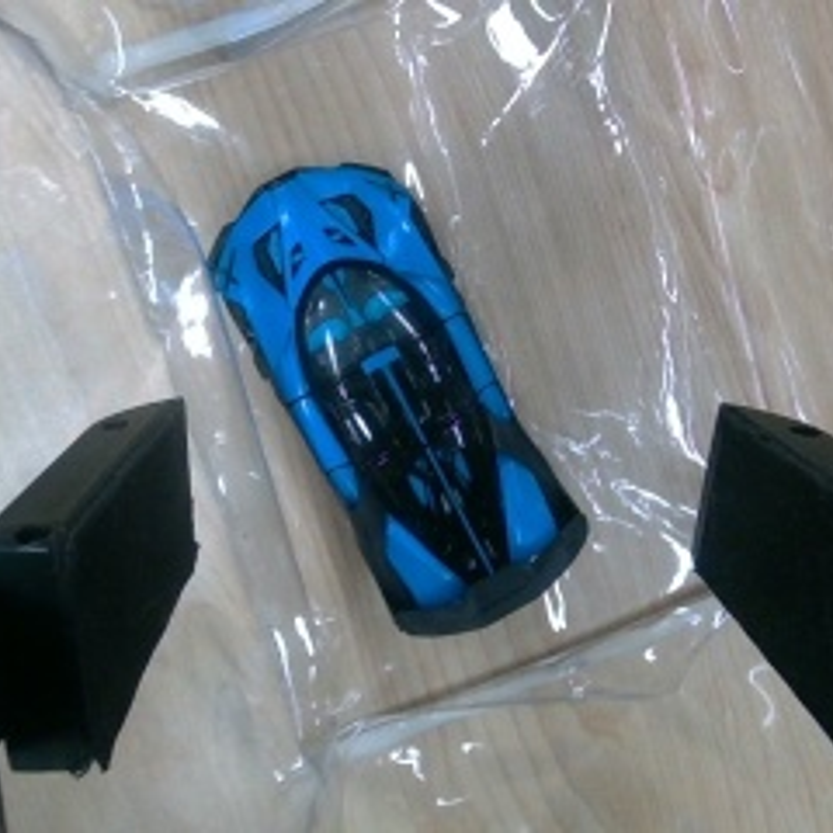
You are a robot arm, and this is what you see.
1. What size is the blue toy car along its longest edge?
15.0 centimetres.
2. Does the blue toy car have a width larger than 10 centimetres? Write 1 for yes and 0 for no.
0
